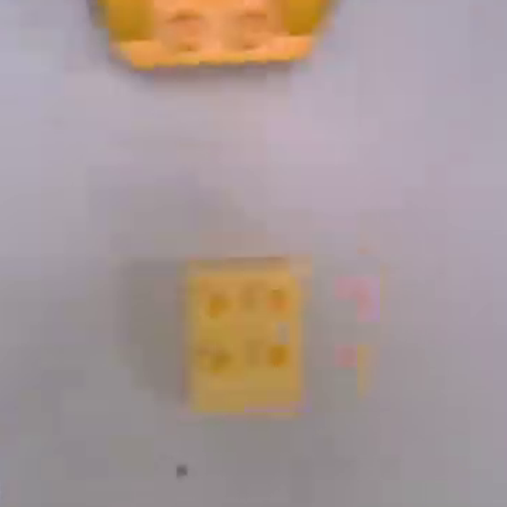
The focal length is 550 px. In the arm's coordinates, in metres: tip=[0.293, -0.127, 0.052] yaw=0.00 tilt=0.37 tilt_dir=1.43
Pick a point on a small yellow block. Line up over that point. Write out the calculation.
Small yellow block: pixel (246, 302)
Where the gripper would land: (246, 357)
Gap right in the image ≈ 0.000 m
Gap up in the image ≈ 0.016 m
Image right, in the arm's axes = (cos(yaw), sin(yaw)) = (cos(0.00), sin(0.00)) = (1.000, 0.000)
Image up, in the arm's axes = (-sin(yaw), cos(yaw)) = (0.000, 1.000)
Move = gap right × image right + gap up × image up = 0.000 × (1.000, 0.000) + 0.016 × (0.000, 1.000) = (0.000, 0.016) m
New position = tip + move = (0.293, -0.127) + (0.000, 0.016) = (0.293, -0.111) m
Length of the move = √(0.000² + 0.016²) = 0.016 m
Lined up before moving (within 0.02 m)? 0.016 < 0.02, so yes
